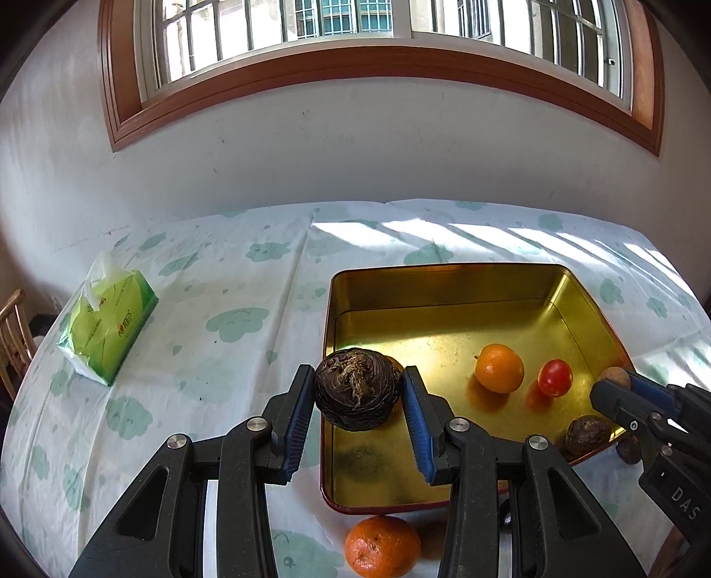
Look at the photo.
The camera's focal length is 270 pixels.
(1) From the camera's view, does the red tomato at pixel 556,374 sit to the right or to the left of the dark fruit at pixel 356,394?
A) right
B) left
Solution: A) right
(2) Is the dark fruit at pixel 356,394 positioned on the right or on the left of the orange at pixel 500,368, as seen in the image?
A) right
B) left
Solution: B) left
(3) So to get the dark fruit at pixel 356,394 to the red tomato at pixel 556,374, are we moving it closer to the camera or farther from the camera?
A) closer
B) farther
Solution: B) farther
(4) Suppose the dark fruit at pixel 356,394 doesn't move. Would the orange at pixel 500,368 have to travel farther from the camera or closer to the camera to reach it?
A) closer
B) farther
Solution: A) closer
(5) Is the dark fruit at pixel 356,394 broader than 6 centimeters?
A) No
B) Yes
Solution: A) No
